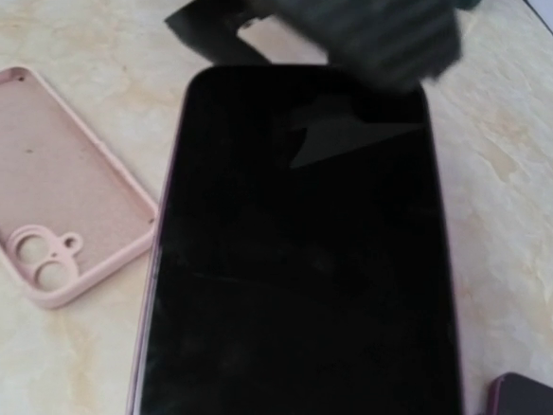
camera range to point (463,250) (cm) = 27.2
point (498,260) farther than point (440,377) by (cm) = 18.1
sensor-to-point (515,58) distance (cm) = 42.5
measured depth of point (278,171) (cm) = 11.6
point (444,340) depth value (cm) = 9.6
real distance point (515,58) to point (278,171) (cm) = 40.8
